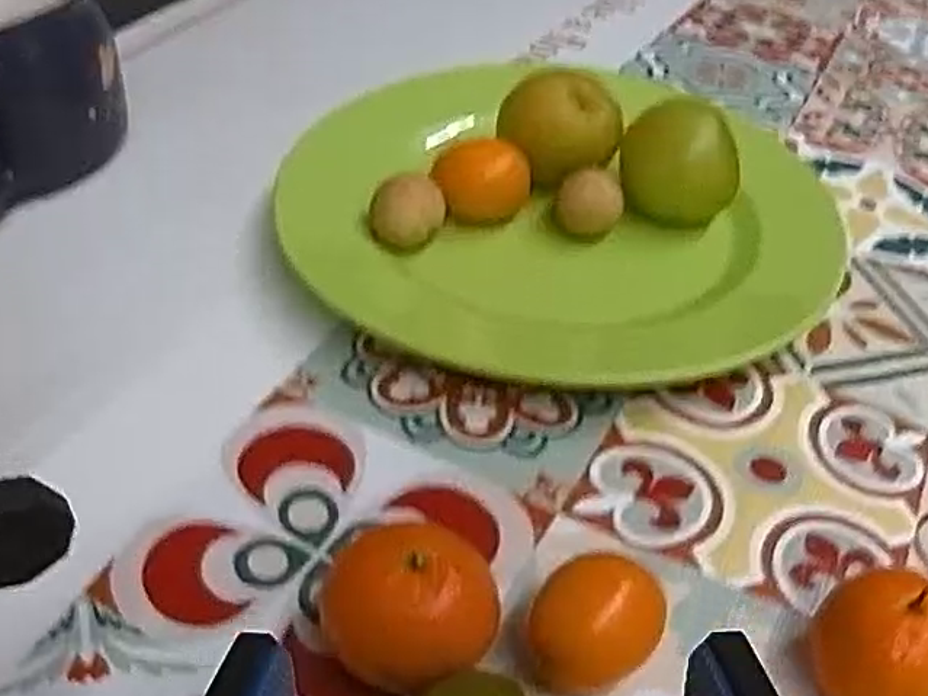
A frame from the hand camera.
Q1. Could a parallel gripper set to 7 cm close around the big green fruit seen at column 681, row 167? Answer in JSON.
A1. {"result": true}

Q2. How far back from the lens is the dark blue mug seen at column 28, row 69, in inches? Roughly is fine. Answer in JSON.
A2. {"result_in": 13}

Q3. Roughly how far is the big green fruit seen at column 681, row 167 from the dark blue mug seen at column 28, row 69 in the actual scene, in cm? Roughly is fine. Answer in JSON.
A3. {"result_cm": 27}

